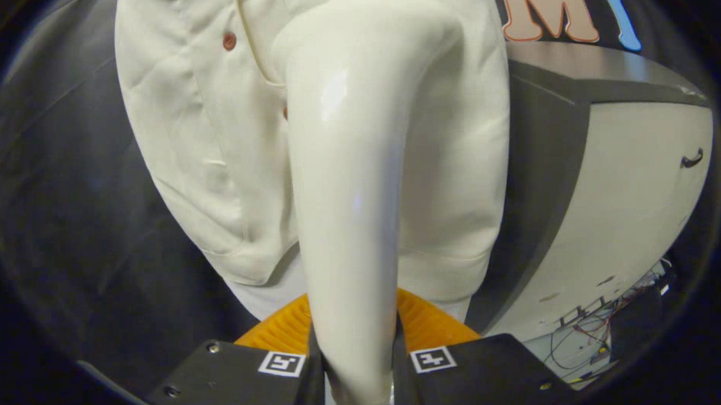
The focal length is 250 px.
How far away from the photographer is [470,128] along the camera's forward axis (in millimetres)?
129

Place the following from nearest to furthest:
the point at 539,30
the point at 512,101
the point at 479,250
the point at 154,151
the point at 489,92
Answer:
1. the point at 489,92
2. the point at 512,101
3. the point at 479,250
4. the point at 154,151
5. the point at 539,30

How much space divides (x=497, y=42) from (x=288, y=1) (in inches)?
5.17

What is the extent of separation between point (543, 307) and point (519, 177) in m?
0.32

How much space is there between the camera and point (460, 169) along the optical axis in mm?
141

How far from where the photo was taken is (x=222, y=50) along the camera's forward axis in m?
0.13

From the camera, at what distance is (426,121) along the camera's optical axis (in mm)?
133

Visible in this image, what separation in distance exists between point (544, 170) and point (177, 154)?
12.40 inches

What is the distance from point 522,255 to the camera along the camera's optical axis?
21.0cm

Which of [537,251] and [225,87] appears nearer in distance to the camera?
[225,87]

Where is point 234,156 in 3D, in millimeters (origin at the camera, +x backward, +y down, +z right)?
(-187, -42, -104)

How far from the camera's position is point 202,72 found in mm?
140

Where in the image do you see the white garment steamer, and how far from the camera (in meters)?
(353, 175), 0.073 meters

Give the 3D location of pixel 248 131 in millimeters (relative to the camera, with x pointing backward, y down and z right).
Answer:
(-165, -59, -82)

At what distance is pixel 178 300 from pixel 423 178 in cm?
54.7

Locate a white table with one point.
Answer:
(631,190)

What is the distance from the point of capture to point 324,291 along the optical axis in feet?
0.27

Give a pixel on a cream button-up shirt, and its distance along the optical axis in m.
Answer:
[191,114], 0.168 m

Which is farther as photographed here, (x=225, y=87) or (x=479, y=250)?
(x=479, y=250)

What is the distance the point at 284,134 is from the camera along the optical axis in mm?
168
